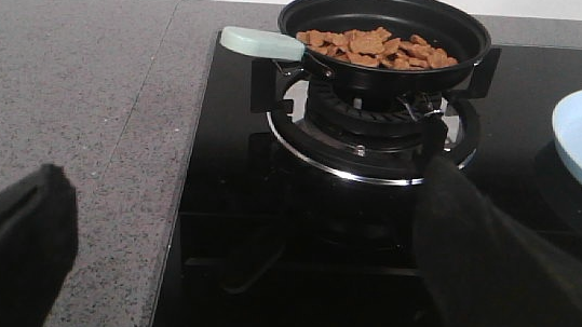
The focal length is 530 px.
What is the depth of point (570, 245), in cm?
34.8
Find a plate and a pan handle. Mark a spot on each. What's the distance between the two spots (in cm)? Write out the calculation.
Plate: at (580, 112), depth ≈ 46.7 cm
Pan handle: at (252, 42), depth ≈ 32.6 cm
Gap in the image plane ≈ 28.9 cm
Depth gap = 46.7 − 32.6 = 14.1 cm
Straight-line distance = √(gap in the image plane² + depth gap²) = √(28.9² + 14.1²) = 32.2 cm
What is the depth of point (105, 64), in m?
0.54
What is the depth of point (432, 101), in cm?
37.9
